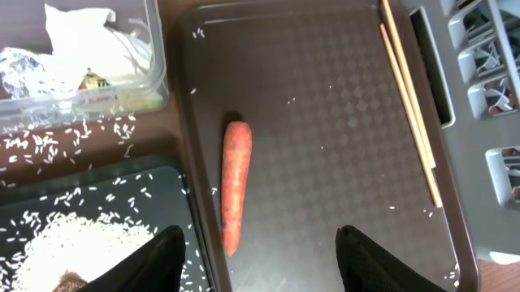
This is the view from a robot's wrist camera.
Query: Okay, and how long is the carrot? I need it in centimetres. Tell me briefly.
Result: About 13 cm.
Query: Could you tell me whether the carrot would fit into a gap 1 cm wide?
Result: Nope.
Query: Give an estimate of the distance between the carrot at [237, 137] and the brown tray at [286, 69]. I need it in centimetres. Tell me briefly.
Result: Straight line: 11 cm.
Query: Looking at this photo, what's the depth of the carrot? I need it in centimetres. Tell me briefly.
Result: The camera is 26 cm from the carrot.
